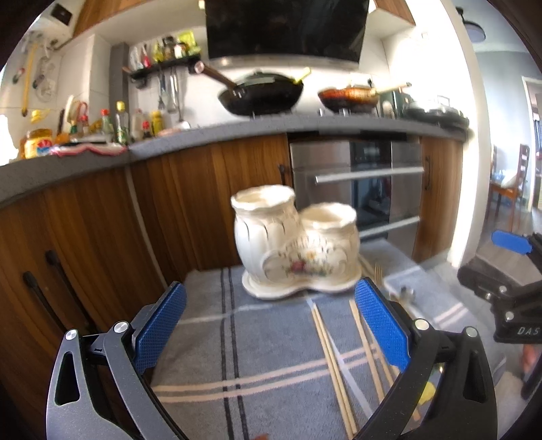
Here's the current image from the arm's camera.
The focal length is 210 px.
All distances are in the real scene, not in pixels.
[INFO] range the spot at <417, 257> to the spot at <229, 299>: 0.99m
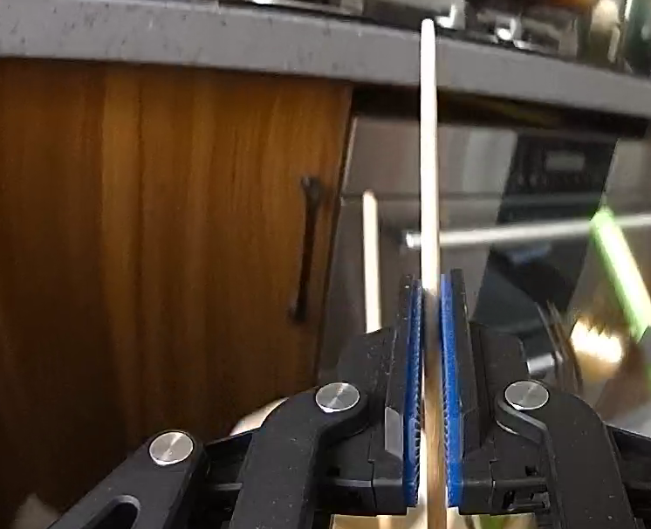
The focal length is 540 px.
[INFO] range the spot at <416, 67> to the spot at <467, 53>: 0.06m
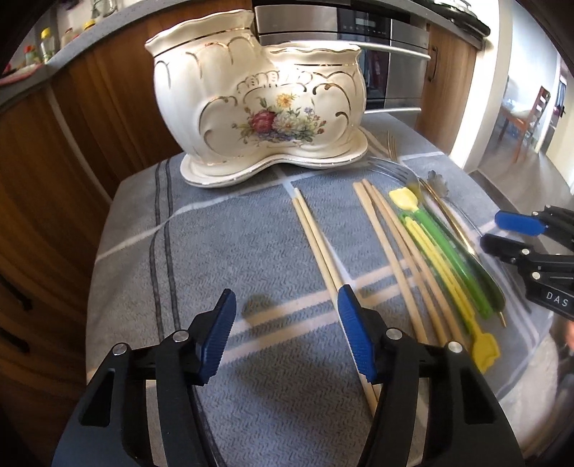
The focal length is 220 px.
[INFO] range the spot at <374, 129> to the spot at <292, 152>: 0.15m
